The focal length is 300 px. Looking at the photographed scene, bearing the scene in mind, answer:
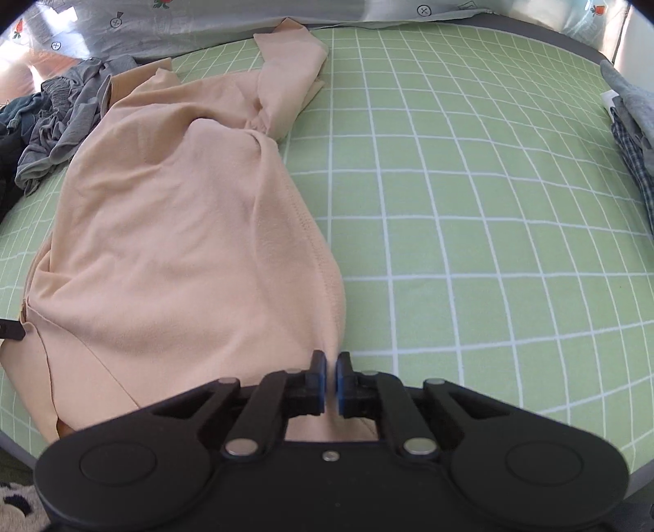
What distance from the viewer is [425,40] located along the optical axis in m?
0.36

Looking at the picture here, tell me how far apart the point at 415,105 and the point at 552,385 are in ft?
0.92

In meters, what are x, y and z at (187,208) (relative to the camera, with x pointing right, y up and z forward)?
(-0.103, 0.052, 0.191)

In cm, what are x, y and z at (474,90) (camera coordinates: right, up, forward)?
(17.2, 23.6, 28.7)

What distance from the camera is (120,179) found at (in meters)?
0.20

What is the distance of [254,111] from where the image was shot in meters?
0.26

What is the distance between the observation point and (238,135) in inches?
7.33

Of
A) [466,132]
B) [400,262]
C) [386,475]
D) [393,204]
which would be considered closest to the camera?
[386,475]

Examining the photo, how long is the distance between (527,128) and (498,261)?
0.20 meters

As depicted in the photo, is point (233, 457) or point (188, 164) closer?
point (233, 457)

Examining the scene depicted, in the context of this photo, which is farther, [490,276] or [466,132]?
[466,132]

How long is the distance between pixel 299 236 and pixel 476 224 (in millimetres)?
133

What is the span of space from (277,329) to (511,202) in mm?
201

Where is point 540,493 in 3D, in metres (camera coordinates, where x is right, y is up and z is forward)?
(0.037, -0.038, 0.035)

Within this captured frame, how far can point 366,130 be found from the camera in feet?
0.82

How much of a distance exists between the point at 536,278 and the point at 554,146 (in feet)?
0.61

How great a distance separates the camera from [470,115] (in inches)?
10.23

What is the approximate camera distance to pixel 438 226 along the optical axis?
0.20m

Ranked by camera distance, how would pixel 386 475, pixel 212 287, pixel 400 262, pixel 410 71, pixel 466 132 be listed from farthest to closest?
pixel 410 71
pixel 466 132
pixel 400 262
pixel 212 287
pixel 386 475

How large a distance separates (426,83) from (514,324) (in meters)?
0.29

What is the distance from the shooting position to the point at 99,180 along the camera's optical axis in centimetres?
19.7

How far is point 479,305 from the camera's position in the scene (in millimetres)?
175

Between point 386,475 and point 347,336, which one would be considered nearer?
point 386,475
